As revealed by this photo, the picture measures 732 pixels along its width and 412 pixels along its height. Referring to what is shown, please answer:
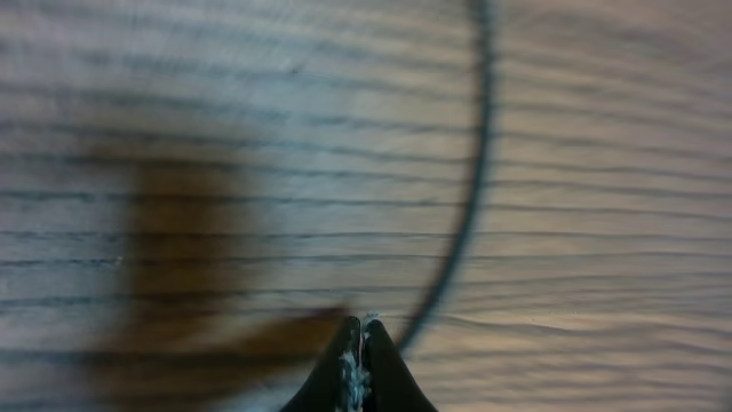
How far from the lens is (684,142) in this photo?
16.6cm

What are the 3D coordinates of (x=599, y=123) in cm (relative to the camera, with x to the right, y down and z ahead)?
(9.1, -3.3, 14.4)

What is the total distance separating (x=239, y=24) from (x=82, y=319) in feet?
0.256

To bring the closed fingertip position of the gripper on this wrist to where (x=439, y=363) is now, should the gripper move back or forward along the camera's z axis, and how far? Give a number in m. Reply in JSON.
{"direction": "forward", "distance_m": 0.025}

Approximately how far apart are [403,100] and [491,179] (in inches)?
1.60

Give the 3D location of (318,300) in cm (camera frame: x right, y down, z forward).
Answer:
(-1.4, 2.6, 10.3)

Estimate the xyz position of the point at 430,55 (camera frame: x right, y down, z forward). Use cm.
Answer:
(1.9, -4.6, 11.4)

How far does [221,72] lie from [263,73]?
0.010m

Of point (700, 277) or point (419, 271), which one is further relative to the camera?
point (700, 277)

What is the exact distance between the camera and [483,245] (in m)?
0.124

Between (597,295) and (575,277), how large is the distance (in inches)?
0.62

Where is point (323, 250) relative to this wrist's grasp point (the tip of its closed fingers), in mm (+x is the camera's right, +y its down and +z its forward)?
(-11, -22, 8)

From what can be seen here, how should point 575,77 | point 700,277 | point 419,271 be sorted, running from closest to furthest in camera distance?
point 419,271 → point 575,77 → point 700,277

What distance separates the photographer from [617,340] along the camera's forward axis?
154 mm

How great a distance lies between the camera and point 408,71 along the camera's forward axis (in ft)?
0.364

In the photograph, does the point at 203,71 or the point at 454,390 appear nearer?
the point at 203,71

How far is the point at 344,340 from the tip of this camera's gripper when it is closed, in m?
0.018

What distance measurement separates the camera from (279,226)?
0.098 metres

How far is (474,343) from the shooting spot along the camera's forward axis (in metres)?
0.125

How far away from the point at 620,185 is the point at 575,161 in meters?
0.028

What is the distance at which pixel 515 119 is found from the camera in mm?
127

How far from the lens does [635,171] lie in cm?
15.4

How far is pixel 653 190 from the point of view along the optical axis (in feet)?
0.523

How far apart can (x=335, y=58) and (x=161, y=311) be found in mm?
78

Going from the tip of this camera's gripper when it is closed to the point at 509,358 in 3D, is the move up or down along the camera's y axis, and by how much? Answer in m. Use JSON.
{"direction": "down", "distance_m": 0.020}

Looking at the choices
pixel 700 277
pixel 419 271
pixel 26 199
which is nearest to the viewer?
pixel 26 199

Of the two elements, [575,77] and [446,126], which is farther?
[575,77]
